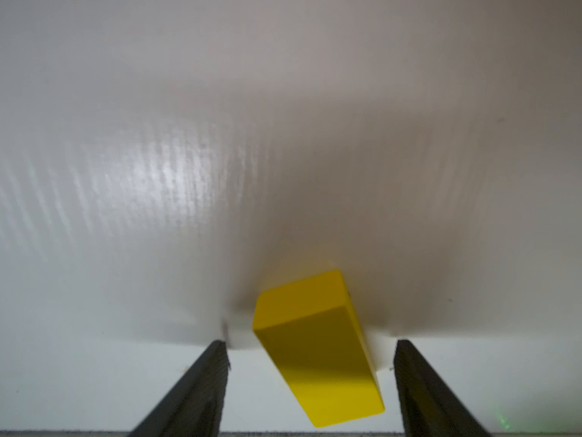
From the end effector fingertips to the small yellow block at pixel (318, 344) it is 17 mm.
